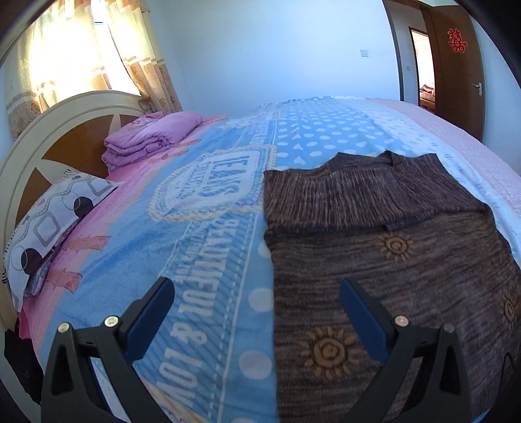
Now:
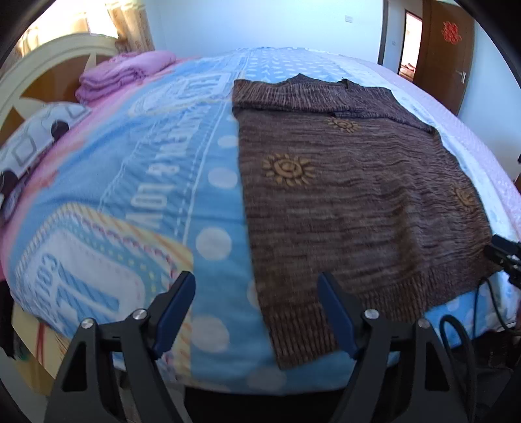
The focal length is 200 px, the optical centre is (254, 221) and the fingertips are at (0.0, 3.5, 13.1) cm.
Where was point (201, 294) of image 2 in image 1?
out of view
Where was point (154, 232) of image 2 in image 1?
[187, 409]
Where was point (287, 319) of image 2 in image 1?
out of view
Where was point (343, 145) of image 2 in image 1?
[397, 293]
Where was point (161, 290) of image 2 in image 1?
out of view
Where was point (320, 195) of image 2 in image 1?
[359, 385]
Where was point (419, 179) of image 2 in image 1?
[470, 322]
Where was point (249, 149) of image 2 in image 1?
[286, 321]
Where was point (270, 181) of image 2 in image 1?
[308, 374]
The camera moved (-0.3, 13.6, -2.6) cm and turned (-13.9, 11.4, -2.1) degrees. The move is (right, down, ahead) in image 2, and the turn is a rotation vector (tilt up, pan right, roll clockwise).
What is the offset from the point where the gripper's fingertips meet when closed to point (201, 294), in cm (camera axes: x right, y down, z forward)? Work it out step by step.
Same point in image 1: out of view, so can't triangulate
Estimated depth ≈ 14.2 cm
Right of the camera ≈ -4.1 cm
Down from the camera ≈ 5.6 cm
From the fingertips = (right, down, depth) - fingertips = (-4.1, 5.6, 14.2) - (0.0, 3.5, 13.1) = (-4.1, 2.1, 1.1) cm
Between the fingers? no
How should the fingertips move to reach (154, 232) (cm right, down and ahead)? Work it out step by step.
Same point in image 1: (187, 409)
Lens distortion: too large to triangulate
Estimated depth ≈ 16.8 cm
Right of the camera ≈ -9.2 cm
Down from the camera ≈ 1.1 cm
From the fingertips = (right, down, depth) - fingertips = (-9.2, 1.1, 16.8) - (0.0, 3.5, 13.1) = (-9.2, -2.4, 3.7) cm
Between the fingers? no
